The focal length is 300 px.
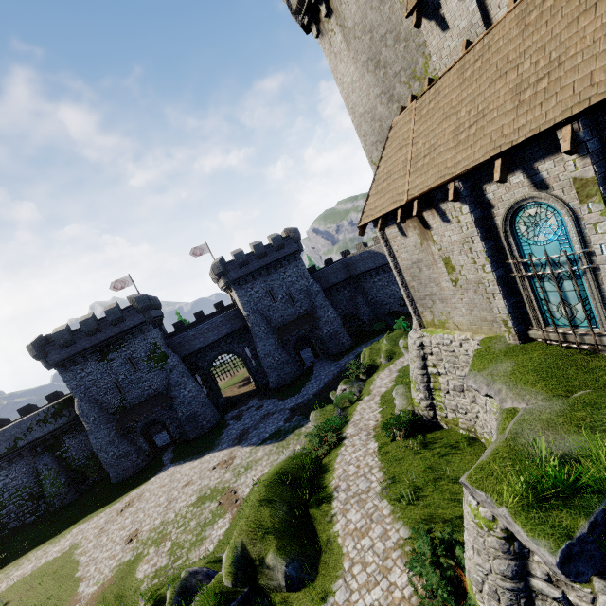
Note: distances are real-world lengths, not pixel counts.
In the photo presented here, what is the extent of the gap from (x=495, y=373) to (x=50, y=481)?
43667 mm

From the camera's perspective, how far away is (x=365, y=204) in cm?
1377

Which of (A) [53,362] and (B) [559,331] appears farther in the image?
(A) [53,362]

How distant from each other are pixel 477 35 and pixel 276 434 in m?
27.0

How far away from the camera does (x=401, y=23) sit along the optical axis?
11789 millimetres

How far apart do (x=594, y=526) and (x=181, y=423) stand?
36.8 m

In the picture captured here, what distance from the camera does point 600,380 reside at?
7.42 m

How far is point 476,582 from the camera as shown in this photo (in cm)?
698

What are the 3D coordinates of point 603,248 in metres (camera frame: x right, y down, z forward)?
(6.59, -1.19, 6.64)

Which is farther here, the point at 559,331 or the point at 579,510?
the point at 559,331

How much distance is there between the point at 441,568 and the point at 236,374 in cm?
5305

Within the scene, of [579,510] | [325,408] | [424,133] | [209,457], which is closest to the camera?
[579,510]

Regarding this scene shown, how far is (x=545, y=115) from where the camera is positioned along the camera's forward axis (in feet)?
21.5

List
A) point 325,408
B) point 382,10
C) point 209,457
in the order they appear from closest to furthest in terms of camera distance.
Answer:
1. point 382,10
2. point 325,408
3. point 209,457

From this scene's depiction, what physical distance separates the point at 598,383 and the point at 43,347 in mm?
40656

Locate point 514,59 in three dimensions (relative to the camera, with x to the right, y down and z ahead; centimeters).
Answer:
(518, -597, 741)

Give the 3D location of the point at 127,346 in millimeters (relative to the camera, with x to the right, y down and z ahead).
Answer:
(-19311, 4737, 33312)

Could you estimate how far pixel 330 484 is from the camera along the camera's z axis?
45.6 ft

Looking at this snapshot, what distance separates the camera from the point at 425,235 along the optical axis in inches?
456

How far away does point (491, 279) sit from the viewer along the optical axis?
31.0 ft

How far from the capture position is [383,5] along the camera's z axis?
12.1 m

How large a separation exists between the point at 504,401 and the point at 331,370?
27447 millimetres

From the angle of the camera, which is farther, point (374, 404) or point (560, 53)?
point (374, 404)
